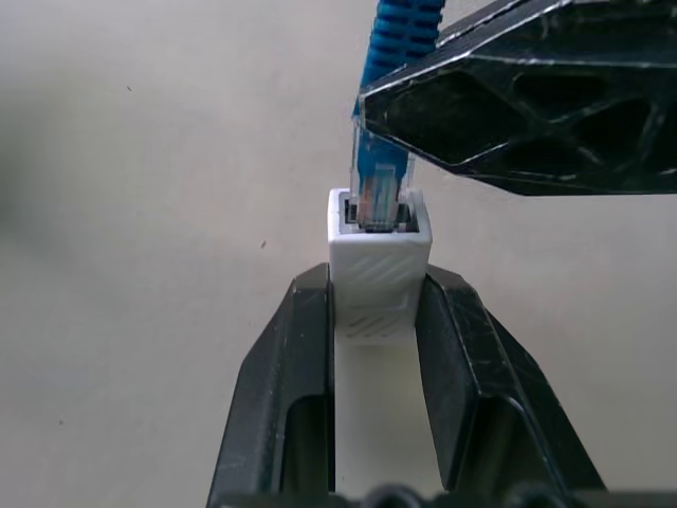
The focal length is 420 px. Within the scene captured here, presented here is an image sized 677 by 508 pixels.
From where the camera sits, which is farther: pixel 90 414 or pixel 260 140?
pixel 260 140

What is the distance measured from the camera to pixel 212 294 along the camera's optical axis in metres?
0.110

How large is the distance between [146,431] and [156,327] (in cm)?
2.4

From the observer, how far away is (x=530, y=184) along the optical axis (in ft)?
0.208

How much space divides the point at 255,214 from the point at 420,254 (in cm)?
5.8

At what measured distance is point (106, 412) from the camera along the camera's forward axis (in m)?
0.096

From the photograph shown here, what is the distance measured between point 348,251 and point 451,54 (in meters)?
0.038

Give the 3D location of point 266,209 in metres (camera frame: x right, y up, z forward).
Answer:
(-0.021, 0.014, 0.123)

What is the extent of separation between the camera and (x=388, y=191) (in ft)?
0.253

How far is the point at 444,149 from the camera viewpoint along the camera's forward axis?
2.55 inches

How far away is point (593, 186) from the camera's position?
0.204 ft

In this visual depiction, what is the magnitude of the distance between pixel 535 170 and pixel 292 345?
0.046 meters

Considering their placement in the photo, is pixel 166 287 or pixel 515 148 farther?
pixel 166 287

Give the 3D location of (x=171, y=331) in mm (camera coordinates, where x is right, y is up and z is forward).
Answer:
(-42, -19, 105)

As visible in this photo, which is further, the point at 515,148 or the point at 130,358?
the point at 130,358

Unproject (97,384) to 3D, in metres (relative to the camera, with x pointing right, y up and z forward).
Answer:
(-0.057, -0.031, 0.098)

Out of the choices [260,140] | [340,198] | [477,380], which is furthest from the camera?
[260,140]

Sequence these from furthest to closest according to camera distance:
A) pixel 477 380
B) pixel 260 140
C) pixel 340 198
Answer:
pixel 260 140, pixel 340 198, pixel 477 380

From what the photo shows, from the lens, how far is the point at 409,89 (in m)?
0.062

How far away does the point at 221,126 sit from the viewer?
132mm

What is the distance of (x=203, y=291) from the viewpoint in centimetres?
11.0

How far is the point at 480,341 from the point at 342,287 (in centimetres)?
3.1

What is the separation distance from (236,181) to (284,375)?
7.7cm
